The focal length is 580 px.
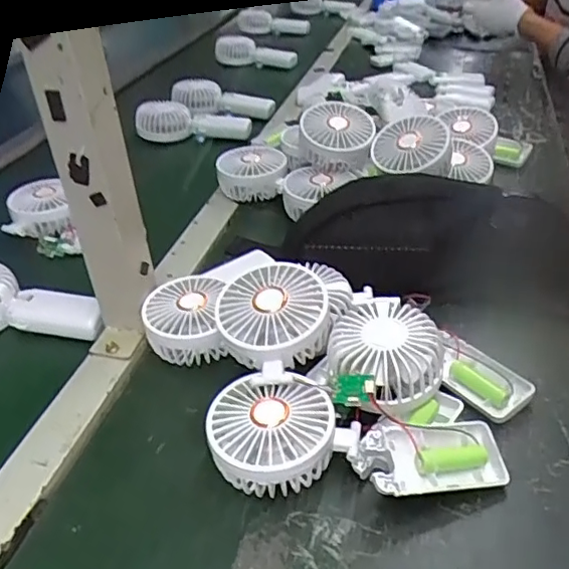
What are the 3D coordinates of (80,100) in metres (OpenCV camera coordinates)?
(-0.141, -0.128, 0.405)

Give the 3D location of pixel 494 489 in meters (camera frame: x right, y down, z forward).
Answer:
(0.138, 0.135, 0.384)

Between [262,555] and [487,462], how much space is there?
161mm

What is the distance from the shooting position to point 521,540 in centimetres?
36.2

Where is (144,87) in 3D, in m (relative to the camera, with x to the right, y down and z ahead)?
(-0.312, -0.438, 1.298)

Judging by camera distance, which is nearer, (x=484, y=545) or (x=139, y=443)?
(x=484, y=545)

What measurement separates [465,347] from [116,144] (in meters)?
0.323

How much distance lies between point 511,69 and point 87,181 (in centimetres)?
94.0

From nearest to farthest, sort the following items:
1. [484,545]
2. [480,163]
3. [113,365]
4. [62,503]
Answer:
[484,545]
[62,503]
[113,365]
[480,163]

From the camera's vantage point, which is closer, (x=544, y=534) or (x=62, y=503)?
(x=544, y=534)

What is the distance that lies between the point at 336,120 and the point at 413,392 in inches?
14.97

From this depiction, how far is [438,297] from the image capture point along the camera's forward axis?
1.838 ft

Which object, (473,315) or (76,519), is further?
(473,315)

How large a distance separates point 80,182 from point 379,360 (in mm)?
263

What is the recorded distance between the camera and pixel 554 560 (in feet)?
1.157

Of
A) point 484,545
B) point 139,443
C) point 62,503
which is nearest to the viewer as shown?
point 484,545

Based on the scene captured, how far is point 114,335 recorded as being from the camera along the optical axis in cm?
52.6

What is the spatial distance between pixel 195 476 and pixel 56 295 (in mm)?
245

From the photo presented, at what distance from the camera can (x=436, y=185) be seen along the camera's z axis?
575mm

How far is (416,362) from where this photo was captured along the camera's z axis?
0.418 m

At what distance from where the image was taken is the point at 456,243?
21.37 inches

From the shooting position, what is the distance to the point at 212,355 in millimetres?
510

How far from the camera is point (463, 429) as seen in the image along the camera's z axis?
40.1 cm
